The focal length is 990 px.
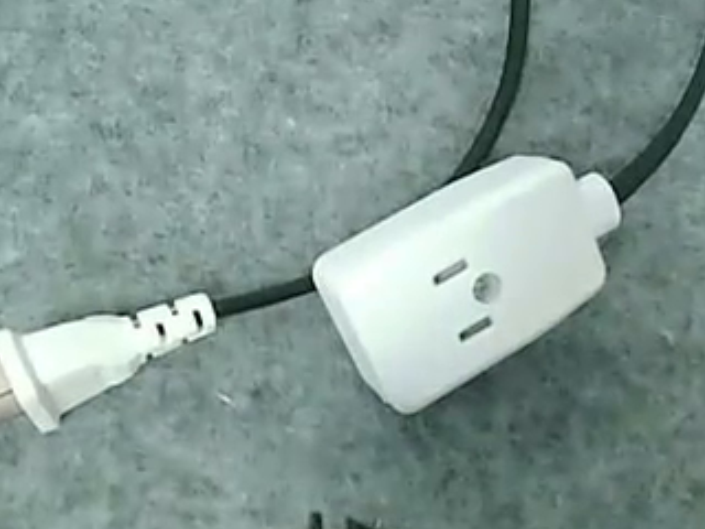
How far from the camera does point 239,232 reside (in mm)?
203

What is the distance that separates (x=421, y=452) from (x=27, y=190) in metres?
0.093

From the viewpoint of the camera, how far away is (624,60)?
8.48 inches

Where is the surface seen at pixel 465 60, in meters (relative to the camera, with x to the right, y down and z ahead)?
(0.024, -0.043, 0.215)

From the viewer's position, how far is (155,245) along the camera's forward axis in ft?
0.664

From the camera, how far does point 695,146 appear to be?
0.210 meters

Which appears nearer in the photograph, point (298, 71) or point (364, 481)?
point (364, 481)

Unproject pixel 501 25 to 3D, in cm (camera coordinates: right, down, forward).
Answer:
(3.2, -5.1, 21.7)

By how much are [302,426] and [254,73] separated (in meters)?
0.074

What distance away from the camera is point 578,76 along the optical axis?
0.214m

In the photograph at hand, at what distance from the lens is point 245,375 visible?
0.195 metres

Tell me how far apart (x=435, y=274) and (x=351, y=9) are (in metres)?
0.072

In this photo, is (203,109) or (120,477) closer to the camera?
(120,477)

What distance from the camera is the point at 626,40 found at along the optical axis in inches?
8.53

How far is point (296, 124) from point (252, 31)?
0.022 m

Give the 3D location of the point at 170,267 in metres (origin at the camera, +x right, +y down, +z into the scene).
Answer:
(-0.036, 0.001, 0.201)

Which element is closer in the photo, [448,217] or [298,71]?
[448,217]

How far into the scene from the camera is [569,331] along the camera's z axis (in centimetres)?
19.8

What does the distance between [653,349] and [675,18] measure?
0.243 feet

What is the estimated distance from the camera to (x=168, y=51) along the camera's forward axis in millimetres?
214
